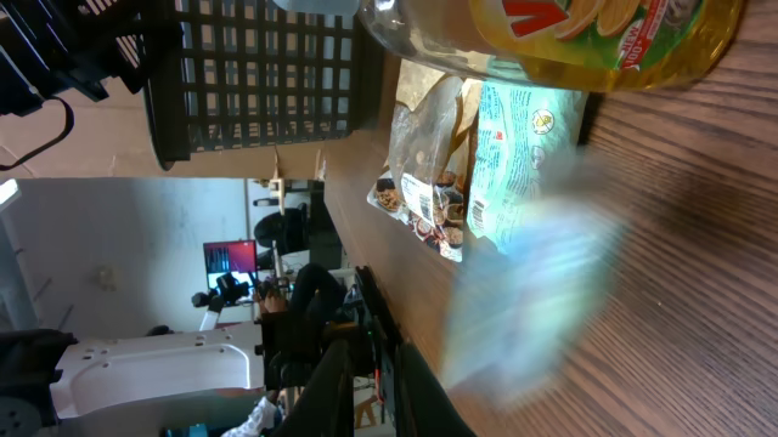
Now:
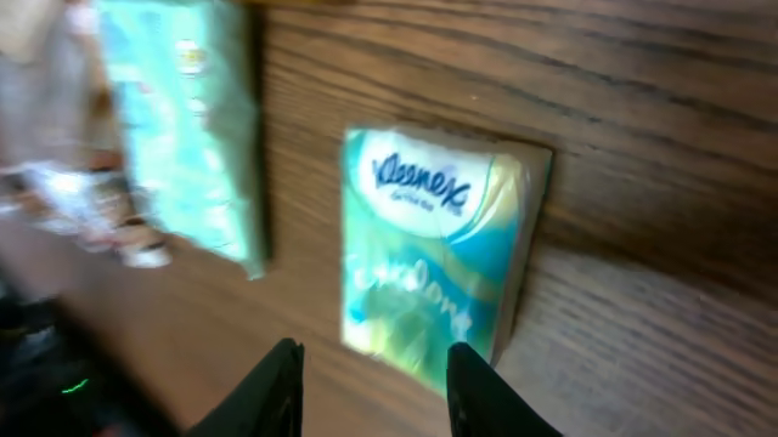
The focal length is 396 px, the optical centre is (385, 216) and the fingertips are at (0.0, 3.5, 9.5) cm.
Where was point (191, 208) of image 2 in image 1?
[504, 220]
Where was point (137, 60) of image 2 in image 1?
[502, 118]
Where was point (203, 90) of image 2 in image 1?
[544, 142]
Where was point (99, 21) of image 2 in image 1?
[484, 92]
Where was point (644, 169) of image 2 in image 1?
out of view
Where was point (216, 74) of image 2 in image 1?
[557, 133]
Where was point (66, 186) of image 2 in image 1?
[419, 191]
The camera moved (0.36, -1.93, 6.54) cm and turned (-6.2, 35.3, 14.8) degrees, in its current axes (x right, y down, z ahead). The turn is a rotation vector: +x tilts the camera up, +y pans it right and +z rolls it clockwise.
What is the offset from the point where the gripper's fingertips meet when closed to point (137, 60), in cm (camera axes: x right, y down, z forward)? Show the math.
Same point in image 1: (502, 118)
Lens distortion: small
With the camera's turn undone = (502, 118) rotated by (6.2, -35.3, -14.8) degrees = (214, 71)
Parallax in x = 214 - 137 = 77 px
Pixels from centre = 214 - 385 = -171 px
Depth = (focal length * move right - pixels from centre * move ahead) / parallax = (396 * 0.36 - (-171) * 6.54) / 77 = (142.56 - (-1118.34)) / 77 = 1260.9 / 77 = 16.4 cm
Right of the camera ≈ -10.4 cm
Down from the camera ≈ -6.6 cm
Offset = (right, down, depth) - fingertips = (-10.4, -6.6, 16.4) - (0.0, 3.5, 9.5) = (-10.4, -10.1, 6.9) cm
Between the fingers? no
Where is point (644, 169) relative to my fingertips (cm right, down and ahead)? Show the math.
Same point in image 1: out of view, so can't triangulate
Depth ≈ 9.3 cm
Right of the camera = (x - centre x) * depth / focal length = (644 - 385) * 9.3 / 396 = 6.1 cm
Down from the camera = (y - centre y) * depth / focal length = (169 - 216) * 9.3 / 396 = -1.1 cm
Offset = (right, down, depth) - fingertips = (6.1, -1.1, 9.3) - (0.0, 3.5, 9.5) = (6.1, -4.6, -0.2) cm
Between the fingers? no
